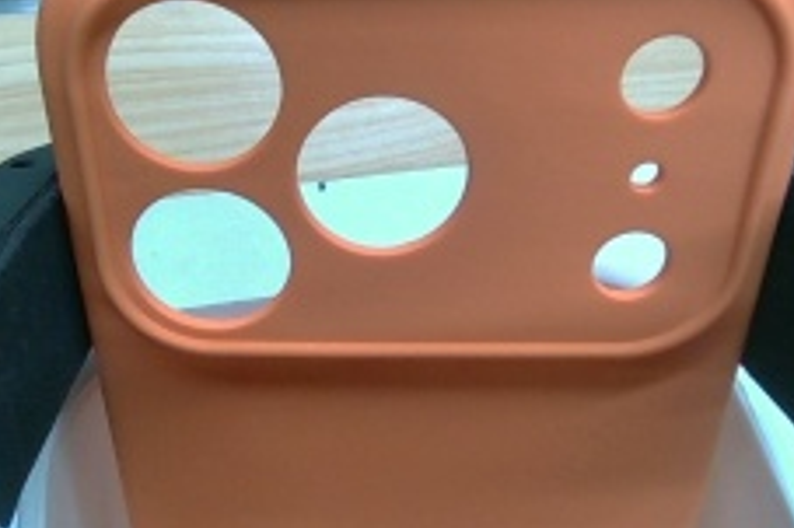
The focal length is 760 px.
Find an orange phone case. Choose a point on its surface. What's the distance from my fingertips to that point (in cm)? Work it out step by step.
Where the fingertips would meet: at (389, 185), depth ≈ 11.2 cm
Orange phone case: at (438, 424), depth ≈ 8.3 cm
Forward = object depth - fingertip depth = 8.3 - 11.2 = -2.9 cm
Right of the fingertips ≈ 0.3 cm
Down from the fingertips ≈ 2.6 cm
Distance = √(forward² + right² + down²) = √((-2.9)² + 0.3² + 2.6²) = 3.9 cm
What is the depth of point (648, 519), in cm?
9.0
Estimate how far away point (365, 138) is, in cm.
26.9
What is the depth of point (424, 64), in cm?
6.7
